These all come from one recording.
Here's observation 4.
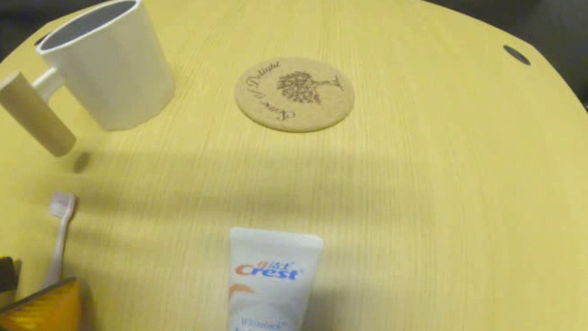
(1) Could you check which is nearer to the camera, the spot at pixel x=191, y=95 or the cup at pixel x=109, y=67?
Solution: The cup at pixel x=109, y=67
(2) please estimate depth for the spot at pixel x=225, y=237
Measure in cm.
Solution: About 16.6 cm
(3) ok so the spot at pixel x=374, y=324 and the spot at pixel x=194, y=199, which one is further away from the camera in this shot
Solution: The spot at pixel x=194, y=199
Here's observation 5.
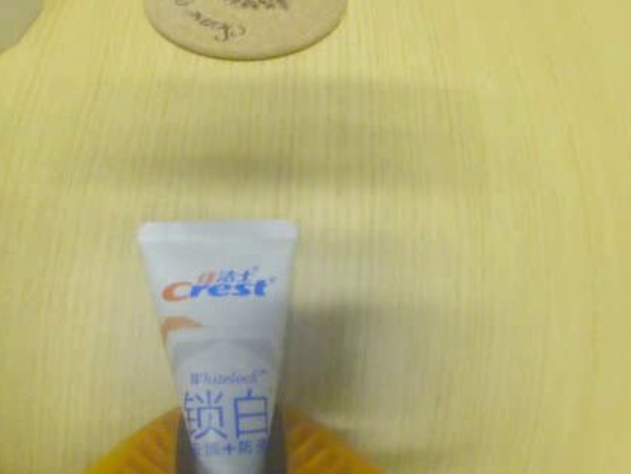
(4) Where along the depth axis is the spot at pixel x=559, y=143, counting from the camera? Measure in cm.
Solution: About 19.5 cm
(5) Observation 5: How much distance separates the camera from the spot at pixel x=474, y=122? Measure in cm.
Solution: About 19.1 cm
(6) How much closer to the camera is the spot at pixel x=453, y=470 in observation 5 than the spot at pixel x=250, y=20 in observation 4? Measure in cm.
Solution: 16.0 cm
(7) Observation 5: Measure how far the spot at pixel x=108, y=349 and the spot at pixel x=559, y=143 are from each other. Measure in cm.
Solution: About 21.4 cm
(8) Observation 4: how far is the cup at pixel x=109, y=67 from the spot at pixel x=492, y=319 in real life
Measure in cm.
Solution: About 32.1 cm
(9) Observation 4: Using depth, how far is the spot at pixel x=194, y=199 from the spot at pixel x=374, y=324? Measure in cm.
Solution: About 14.5 cm
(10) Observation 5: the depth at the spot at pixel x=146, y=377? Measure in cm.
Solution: About 15.3 cm
